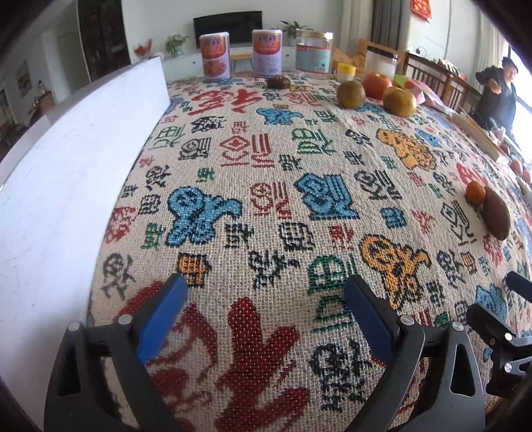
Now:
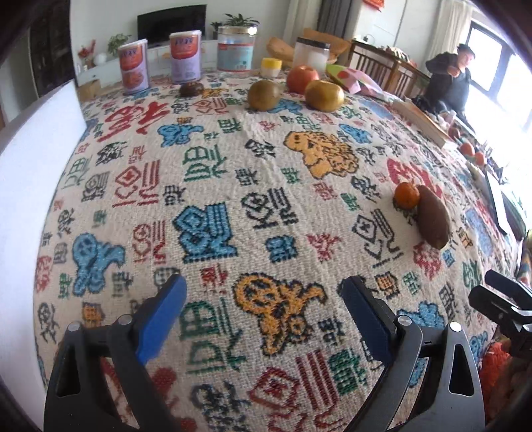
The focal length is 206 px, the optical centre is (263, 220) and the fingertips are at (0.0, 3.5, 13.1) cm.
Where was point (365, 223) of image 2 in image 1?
[448, 209]
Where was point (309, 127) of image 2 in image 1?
[392, 127]
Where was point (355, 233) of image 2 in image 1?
[443, 216]
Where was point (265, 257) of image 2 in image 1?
[382, 222]
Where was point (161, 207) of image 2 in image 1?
[279, 171]
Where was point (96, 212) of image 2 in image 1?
[200, 169]
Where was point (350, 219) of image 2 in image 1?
[438, 204]
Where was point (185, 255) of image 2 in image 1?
[311, 213]
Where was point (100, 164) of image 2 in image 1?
[198, 132]
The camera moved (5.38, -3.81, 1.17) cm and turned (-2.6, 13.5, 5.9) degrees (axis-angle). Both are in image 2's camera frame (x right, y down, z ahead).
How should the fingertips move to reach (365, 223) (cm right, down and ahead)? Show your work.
In image 1: (448, 209)
Lens distortion: too large to triangulate
Depth by eye ≈ 17.2 cm
Right of the camera ≈ 9.3 cm
Down from the camera ≈ 0.3 cm
From the fingertips = (right, down, depth) − fingertips = (9.3, 0.3, 17.2) − (0.0, 3.5, 13.1) = (9.3, -3.2, 4.1) cm
Between the fingers? no
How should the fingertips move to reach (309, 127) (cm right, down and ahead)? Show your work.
In image 1: (392, 127)
Lens distortion: too large to triangulate
Depth by eye ≈ 26.2 cm
Right of the camera ≈ 6.4 cm
Down from the camera ≈ -13.0 cm
From the fingertips = (right, down, depth) − fingertips = (6.4, -13.0, 26.2) − (0.0, 3.5, 13.1) = (6.4, -16.5, 13.1) cm
Between the fingers? no
